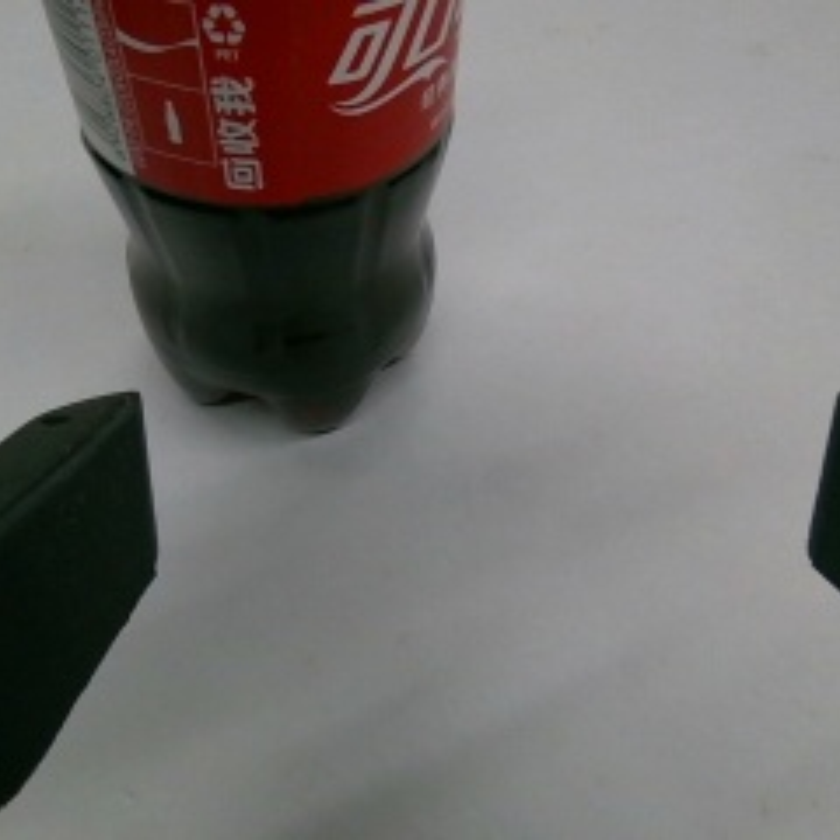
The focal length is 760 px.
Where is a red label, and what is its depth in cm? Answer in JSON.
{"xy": [281, 96], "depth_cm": 10.4}
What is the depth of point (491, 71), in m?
0.25
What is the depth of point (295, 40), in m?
0.10
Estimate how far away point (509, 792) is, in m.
0.13
